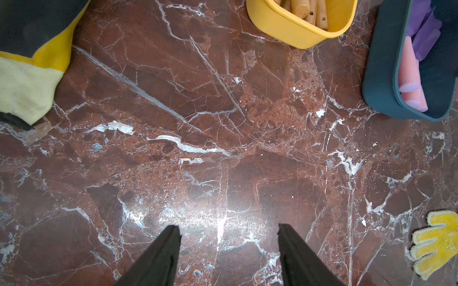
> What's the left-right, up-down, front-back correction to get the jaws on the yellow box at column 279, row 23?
I can touch the yellow box with my fingertips by moving 7.3 cm right, 12.7 cm up and 21.4 cm forward.
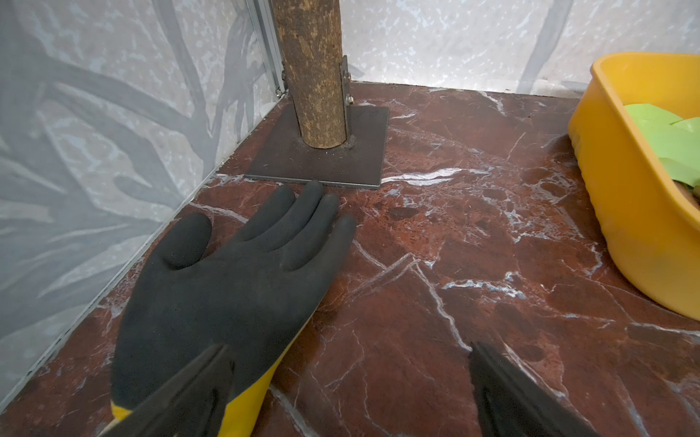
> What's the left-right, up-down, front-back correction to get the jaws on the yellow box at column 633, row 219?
I can touch the yellow box with my fingertips by moving 18.8 cm right, 1.4 cm up and 8.1 cm forward.
